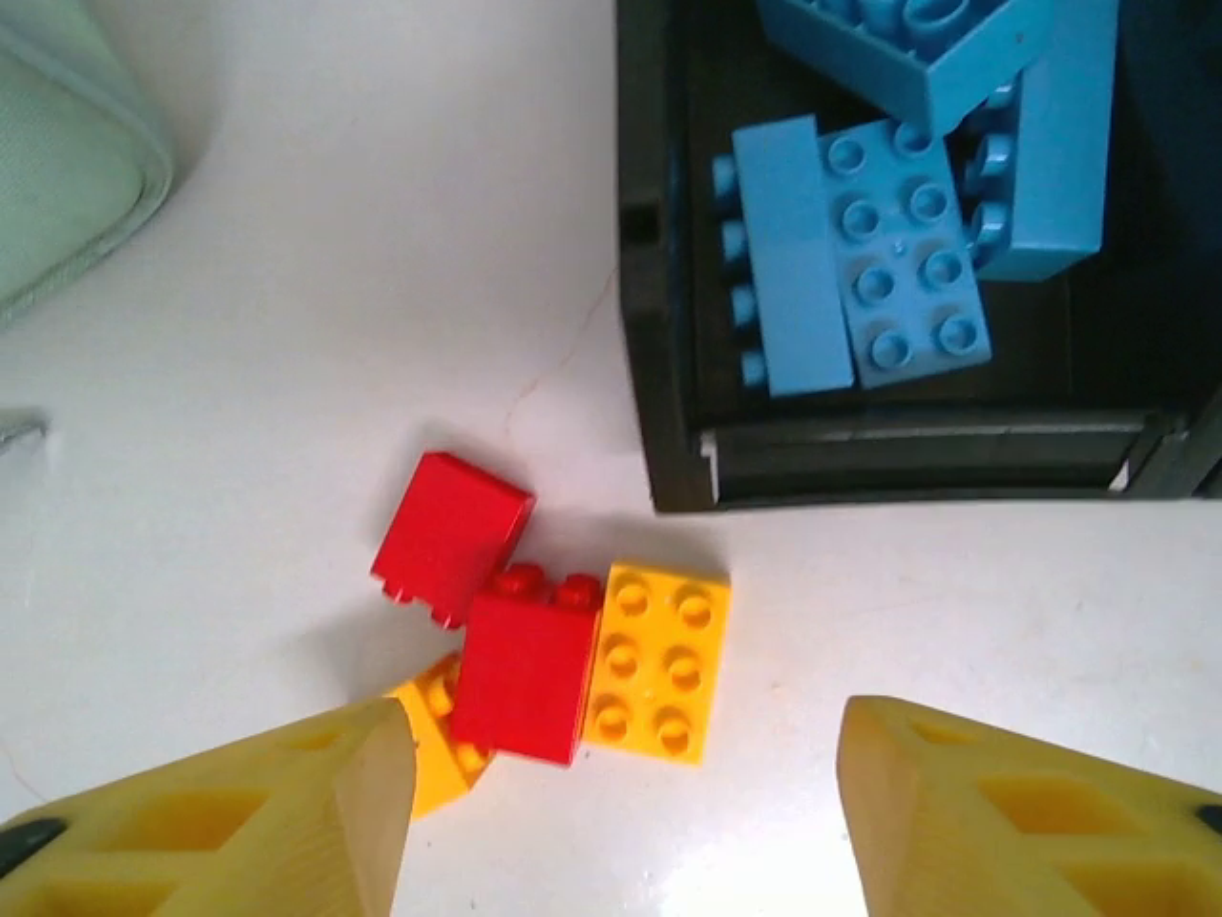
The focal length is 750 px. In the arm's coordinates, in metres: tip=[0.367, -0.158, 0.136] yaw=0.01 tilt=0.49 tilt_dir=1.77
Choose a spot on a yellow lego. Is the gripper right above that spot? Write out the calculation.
Yellow lego: at (663, 619)
Where the gripper would land: (664, 607)
Error right in the picture ~ 0.000 m
Error up in the picture ~ -0.003 m
Picture right, in the arm's axes = (cos(yaw), sin(yaw)) = (cos(0.01), sin(0.01)) = (1.000, 0.010)
Picture up, in the arm's axes = (-sin(yaw), cos(yaw)) = (-0.010, 1.000)
Move = error right * picture right + error up * picture up = 0.000 * (1.000, 0.010) + (-0.003) * (-0.010, 1.000) = (0.000, -0.003) m
Target = tip + move = (0.367, -0.158) + (0.000, -0.003) = (0.367, -0.161) m
Length of the move = sqrt(0.000**2 + (-0.003)**2) = 0.003 m
Lined up (within 0.02 m)? 0.003 < 0.02, so yes
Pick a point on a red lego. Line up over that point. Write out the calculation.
Red lego: at (461, 520)
Where the gripper would land: (664, 607)
Error right in the picture ~ -0.055 m
Error up in the picture ~ 0.023 m
Picture right, in the arm's axes = (cos(yaw), sin(yaw)) = (cos(0.01), sin(0.01)) = (1.000, 0.010)
Picture up, in the arm's axes = (-sin(yaw), cos(yaw)) = (-0.010, 1.000)
Move = error right * picture right + error up * picture up = -0.055 * (1.000, 0.010) + 0.023 * (-0.010, 1.000) = (-0.055, 0.022) m
Target = tip + move = (0.367, -0.158) + (-0.055, 0.022) = (0.312, -0.136) m
Length of the move = sqrt((-0.055)**2 + 0.022**2) = 0.059 m
Lined up to begin with (within 0.02 m)? 0.059 >= 0.02, so no
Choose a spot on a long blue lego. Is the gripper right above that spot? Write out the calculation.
Long blue lego: at (1037, 172)
Where the gripper would land: (664, 607)
Error right in the picture ~ 0.087 m
Error up in the picture ~ 0.100 m
Picture right, in the arm's axes = (cos(yaw), sin(yaw)) = (cos(0.01), sin(0.01)) = (1.000, 0.010)
Picture up, in the arm's axes = (-sin(yaw), cos(yaw)) = (-0.010, 1.000)
Move = error right * picture right + error up * picture up = 0.087 * (1.000, 0.010) + 0.100 * (-0.010, 1.000) = (0.086, 0.101) m
Target = tip + move = (0.367, -0.158) + (0.086, 0.101) = (0.453, -0.057) m
Length of the move = sqrt(0.086**2 + 0.101**2) = 0.133 m
Lined up (within 0.02 m)? 0.133 >= 0.02, so no
